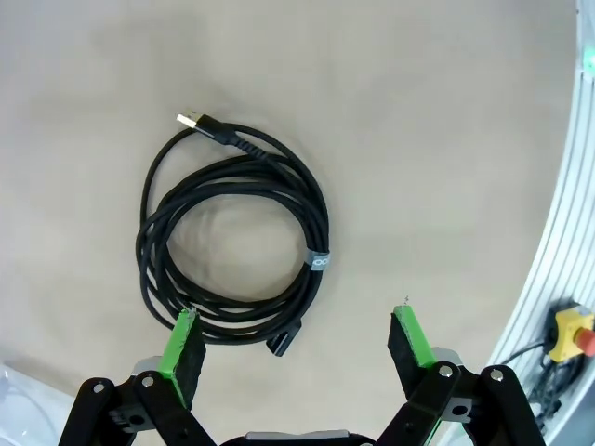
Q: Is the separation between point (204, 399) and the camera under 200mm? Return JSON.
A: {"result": false}
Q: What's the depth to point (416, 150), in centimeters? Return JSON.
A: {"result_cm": 21.4}
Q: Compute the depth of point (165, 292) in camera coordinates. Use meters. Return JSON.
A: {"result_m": 0.218}
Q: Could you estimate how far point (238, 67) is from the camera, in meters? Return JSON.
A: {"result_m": 0.195}
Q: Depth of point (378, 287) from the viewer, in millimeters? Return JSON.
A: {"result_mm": 244}
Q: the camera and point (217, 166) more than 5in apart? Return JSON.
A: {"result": true}
